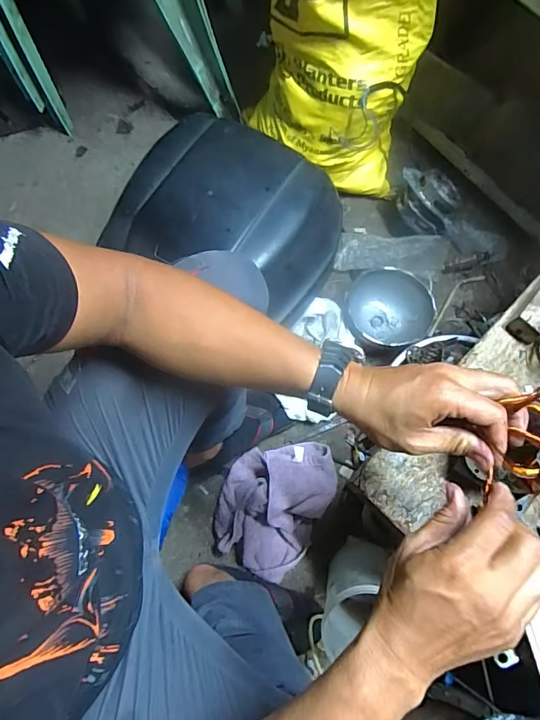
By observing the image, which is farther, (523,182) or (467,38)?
(523,182)

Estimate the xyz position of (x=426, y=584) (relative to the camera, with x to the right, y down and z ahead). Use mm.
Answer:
(110, 157, 295)

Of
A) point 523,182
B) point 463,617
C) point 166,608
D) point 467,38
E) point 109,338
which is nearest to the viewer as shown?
point 463,617

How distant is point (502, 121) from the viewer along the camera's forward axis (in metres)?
0.852

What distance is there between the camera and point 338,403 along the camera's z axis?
0.359 m

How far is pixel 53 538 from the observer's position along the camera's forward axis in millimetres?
291

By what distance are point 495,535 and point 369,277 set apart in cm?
69.5

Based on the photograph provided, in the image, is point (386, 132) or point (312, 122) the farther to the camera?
point (386, 132)

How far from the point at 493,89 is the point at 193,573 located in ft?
3.523

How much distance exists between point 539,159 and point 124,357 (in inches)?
35.32

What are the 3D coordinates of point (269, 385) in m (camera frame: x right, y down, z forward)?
(0.000, 0.024, 0.389)

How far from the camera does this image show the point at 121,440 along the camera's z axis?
1.635ft

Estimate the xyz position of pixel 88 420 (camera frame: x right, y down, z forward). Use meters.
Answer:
(-0.213, 0.071, 0.492)

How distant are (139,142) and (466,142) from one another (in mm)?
795

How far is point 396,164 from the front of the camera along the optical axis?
1064mm

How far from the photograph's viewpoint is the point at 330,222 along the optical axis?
0.713 metres

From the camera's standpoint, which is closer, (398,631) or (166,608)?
(398,631)

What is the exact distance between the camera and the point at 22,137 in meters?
1.125

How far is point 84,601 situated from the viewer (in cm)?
32.4

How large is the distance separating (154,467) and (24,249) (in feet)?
1.023

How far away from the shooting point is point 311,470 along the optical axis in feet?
2.656

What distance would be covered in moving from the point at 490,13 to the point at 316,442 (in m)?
0.824

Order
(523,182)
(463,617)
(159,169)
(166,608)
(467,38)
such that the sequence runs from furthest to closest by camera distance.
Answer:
(523,182) → (467,38) → (159,169) → (166,608) → (463,617)
